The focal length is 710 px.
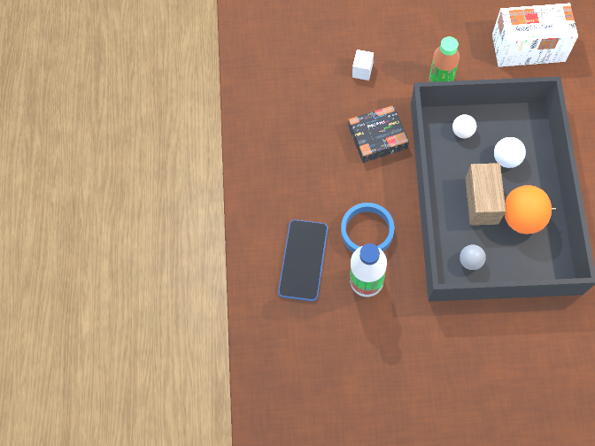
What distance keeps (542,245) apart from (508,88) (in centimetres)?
28.9

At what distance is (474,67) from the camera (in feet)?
4.399

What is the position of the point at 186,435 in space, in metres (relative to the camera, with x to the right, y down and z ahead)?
(-0.278, 0.534, 1.797)

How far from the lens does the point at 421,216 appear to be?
1.234 m

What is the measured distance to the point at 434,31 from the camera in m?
1.375

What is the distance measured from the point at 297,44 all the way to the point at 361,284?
52.2cm

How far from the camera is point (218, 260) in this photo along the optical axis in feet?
6.425

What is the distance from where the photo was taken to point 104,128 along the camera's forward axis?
212.8 cm

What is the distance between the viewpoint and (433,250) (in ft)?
3.732

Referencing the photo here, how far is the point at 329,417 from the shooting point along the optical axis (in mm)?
1128

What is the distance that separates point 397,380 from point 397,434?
0.085m

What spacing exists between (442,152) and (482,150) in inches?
2.92

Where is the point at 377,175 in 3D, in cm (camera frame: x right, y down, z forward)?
(14.4, -8.5, 127.3)

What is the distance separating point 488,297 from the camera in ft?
3.845

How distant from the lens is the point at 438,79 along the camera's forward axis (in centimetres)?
129.1

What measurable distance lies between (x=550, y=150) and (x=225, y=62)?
63.3 centimetres

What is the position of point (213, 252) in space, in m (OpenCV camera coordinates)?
(-0.230, 0.082, 1.967)

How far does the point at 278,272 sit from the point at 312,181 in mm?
178
